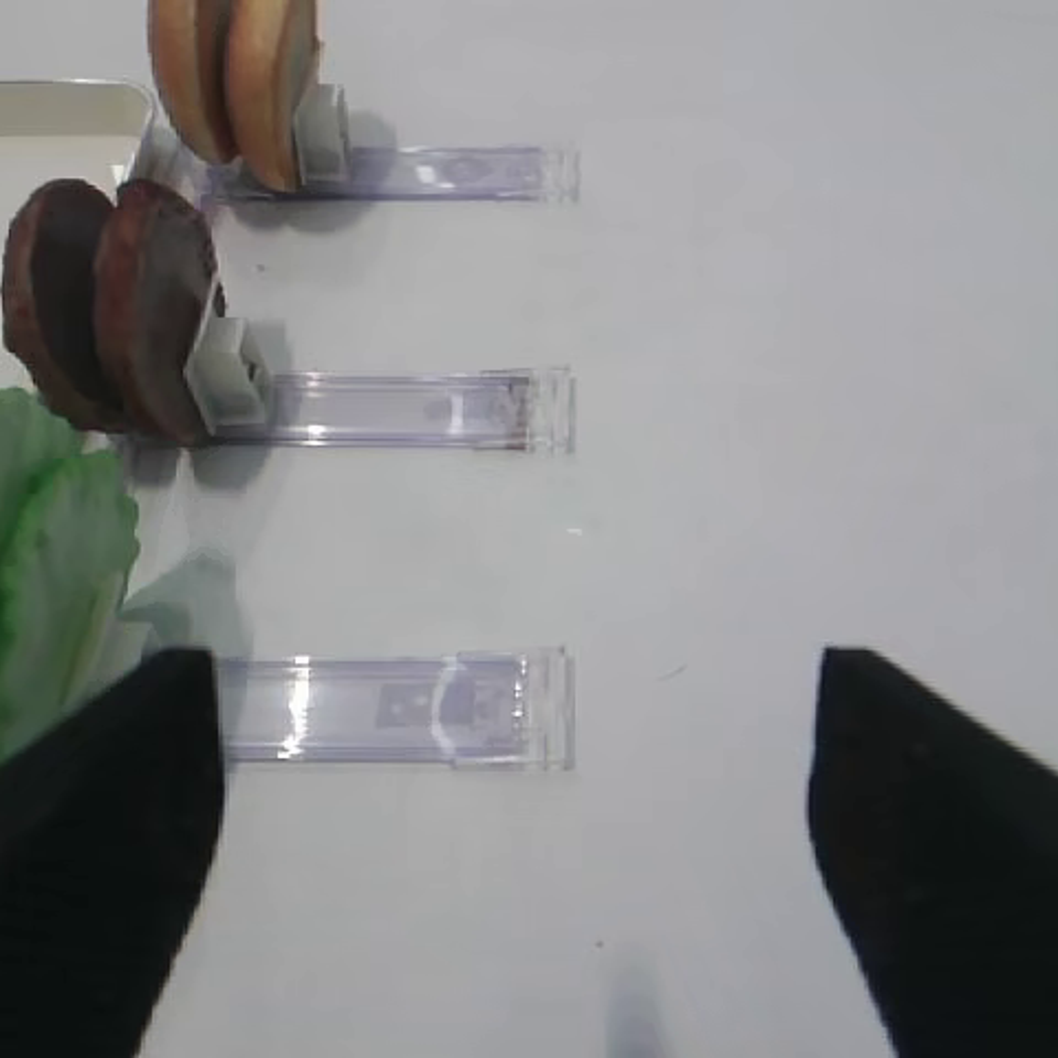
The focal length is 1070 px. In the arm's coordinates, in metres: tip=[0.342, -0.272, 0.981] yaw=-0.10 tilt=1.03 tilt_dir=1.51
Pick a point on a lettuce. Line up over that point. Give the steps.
Lettuce: at (7, 578)
Spot straight below the gripper: (550, 1046)
Error right in the image ≈ -0.124 m
Error up in the image ≈ 0.085 m
Image right, in the arm's axes = (cos(yaw), sin(yaw)) = (cos(-0.10), sin(-0.10)) = (0.995, -0.100)
Image up, in the arm's axes = (-sin(yaw), cos(yaw)) = (0.100, 0.995)
Move = error right × image right + error up × image up = -0.124 × (0.995, -0.100) + 0.085 × (0.100, 0.995) = (-0.115, 0.097) m
New position = tip + move = (0.342, -0.272) + (-0.115, 0.097) = (0.227, -0.175) m
Distance to move = √((-0.115)² + 0.097²) = 0.150 m
Already lined up (within 0.02 m)? 0.150 ≥ 0.02, so no
